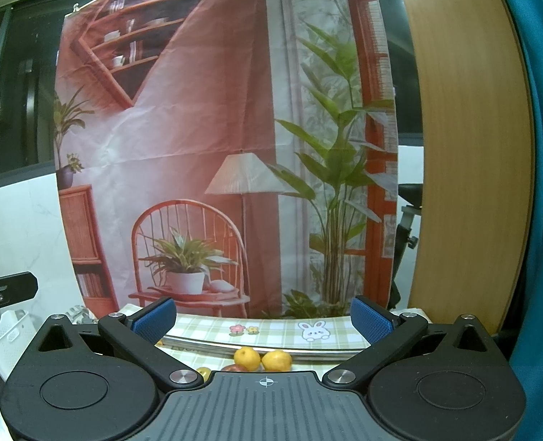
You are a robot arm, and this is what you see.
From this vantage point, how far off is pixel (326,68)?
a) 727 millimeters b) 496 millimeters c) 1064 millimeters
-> a
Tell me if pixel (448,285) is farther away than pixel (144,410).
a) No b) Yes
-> b
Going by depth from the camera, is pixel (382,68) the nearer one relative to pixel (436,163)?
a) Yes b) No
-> b
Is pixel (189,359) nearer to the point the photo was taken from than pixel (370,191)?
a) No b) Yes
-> b
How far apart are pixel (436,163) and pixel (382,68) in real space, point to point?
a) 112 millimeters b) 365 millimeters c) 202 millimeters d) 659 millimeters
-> b
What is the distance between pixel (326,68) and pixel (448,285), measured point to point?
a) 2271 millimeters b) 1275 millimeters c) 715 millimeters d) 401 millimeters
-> c
